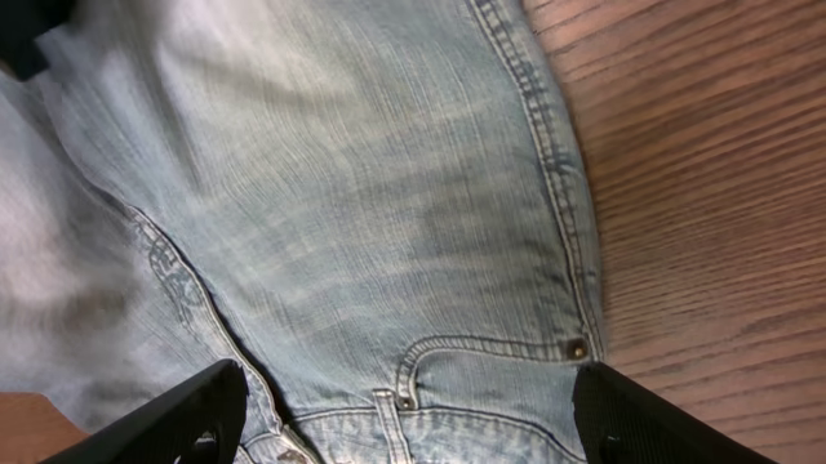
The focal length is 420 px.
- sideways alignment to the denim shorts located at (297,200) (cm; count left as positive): 6.2
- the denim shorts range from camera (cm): 22.8
